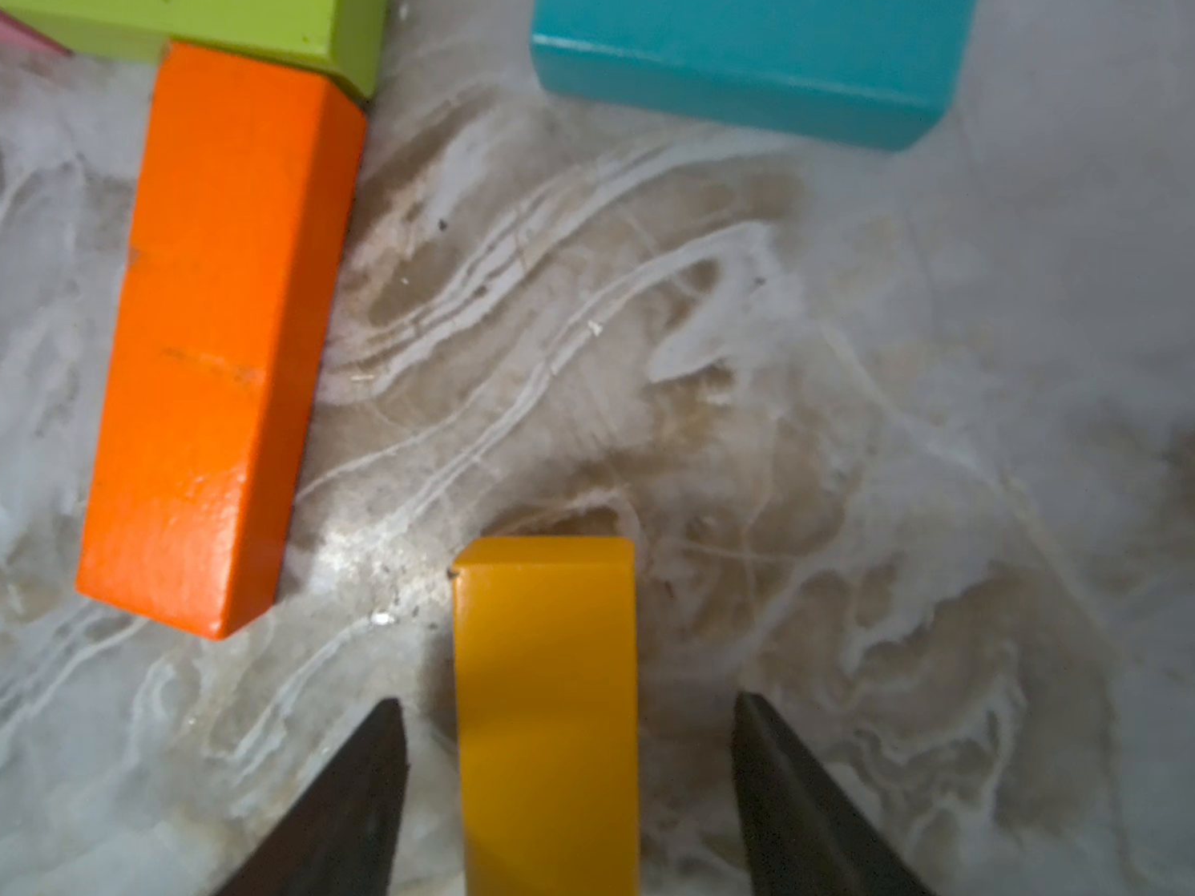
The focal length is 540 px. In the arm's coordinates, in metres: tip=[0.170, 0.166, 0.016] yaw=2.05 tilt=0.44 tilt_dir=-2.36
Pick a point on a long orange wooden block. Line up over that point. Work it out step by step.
Long orange wooden block: at (224, 332)
Going straight down, the gripper lands at: (576, 726)
Error right in the image ≈ -0.056 m
Error up in the image ≈ 0.064 m
Image right, in the arm's axes = (cos(yaw), sin(yaw)) = (cos(2.05), sin(2.05)) = (-0.461, 0.887)
Image up, in the arm's axes = (-sin(yaw), cos(yaw)) = (-0.887, -0.461)
Move = error right × image right + error up × image up = -0.056 × (-0.461, 0.887) + 0.064 × (-0.887, -0.461) = (-0.031, -0.079) m
Target = tip + move = (0.170, 0.166) + (-0.031, -0.079) = (0.139, 0.087) m
Length of the move = √((-0.031)² + (-0.079)²) = 0.085 m
Lined up before the move (within 0.02 m)? 0.085 ≥ 0.02, so no
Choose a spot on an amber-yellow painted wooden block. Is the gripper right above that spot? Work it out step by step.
Amber-yellow painted wooden block: at (545, 608)
Going straight down, the gripper lands at: (576, 726)
Error right in the image ≈ -0.003 m
Error up in the image ≈ 0.025 m
Image right, in the arm's axes = (cos(yaw), sin(yaw)) = (cos(2.05), sin(2.05)) = (-0.461, 0.887)
Image up, in the arm's axes = (-sin(yaw), cos(yaw)) = (-0.887, -0.461)
Move = error right × image right + error up × image up = -0.003 × (-0.461, 0.887) + 0.025 × (-0.887, -0.461) = (-0.021, -0.014) m
Target = tip + move = (0.170, 0.166) + (-0.021, -0.014) = (0.149, 0.152) m
Length of the move = √((-0.021)² + (-0.014)²) = 0.025 m
Lined up (within 0.02 m)? 0.025 ≥ 0.02, so no
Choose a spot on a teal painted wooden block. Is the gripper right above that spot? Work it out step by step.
Teal painted wooden block: at (746, 34)
Going straight down, the gripper lands at: (576, 726)
Error right in the image ≈ 0.026 m
Error up in the image ≈ 0.102 m
Image right, in the arm's axes = (cos(yaw), sin(yaw)) = (cos(2.05), sin(2.05)) = (-0.461, 0.887)
Image up, in the arm's axes = (-sin(yaw), cos(yaw)) = (-0.887, -0.461)
Move = error right × image right + error up × image up = 0.026 × (-0.461, 0.887) + 0.102 × (-0.887, -0.461) = (-0.102, -0.024) m
Target = tip + move = (0.170, 0.166) + (-0.102, -0.024) = (0.068, 0.142) m
Length of the move = √((-0.102)² + (-0.024)²) = 0.105 m
Lined up (within 0.02 m)? 0.105 ≥ 0.02, so no
